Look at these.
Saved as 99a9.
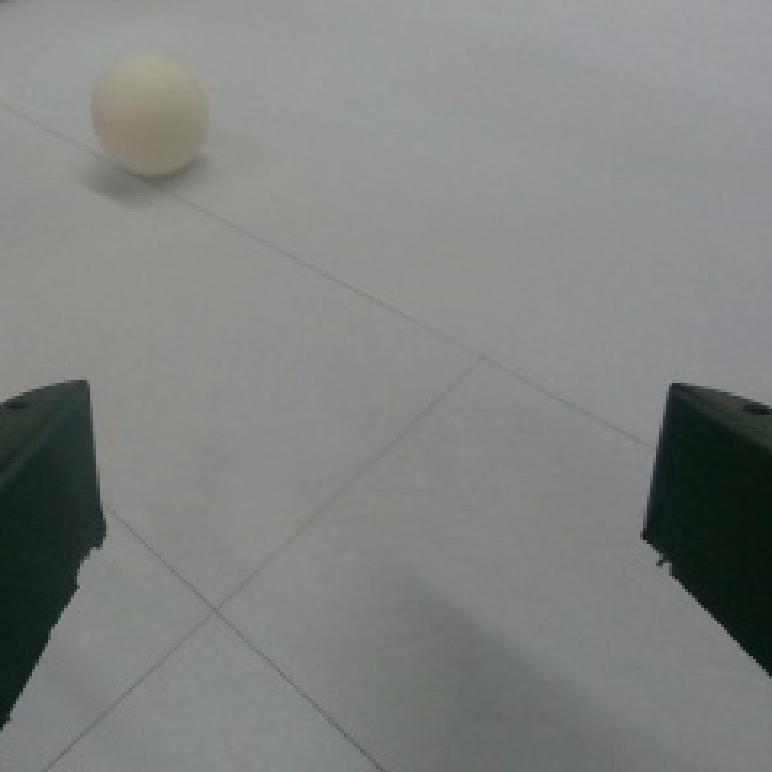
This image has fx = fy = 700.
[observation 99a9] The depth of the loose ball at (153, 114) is 9 inches.
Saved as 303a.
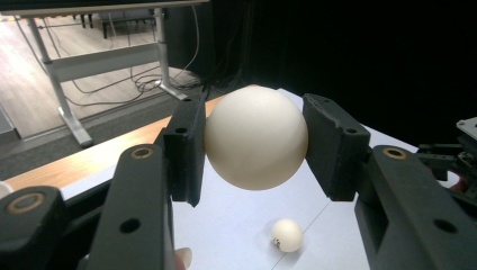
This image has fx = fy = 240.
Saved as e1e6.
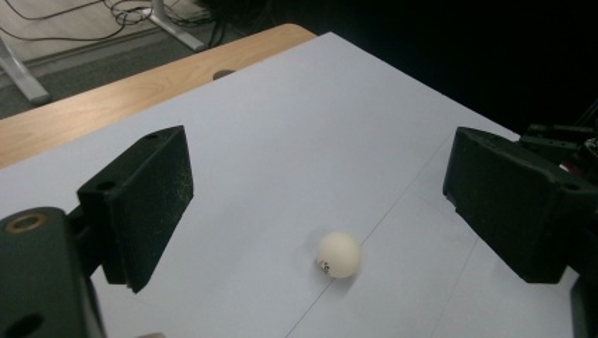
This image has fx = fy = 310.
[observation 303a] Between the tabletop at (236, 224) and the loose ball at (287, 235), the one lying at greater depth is the tabletop.
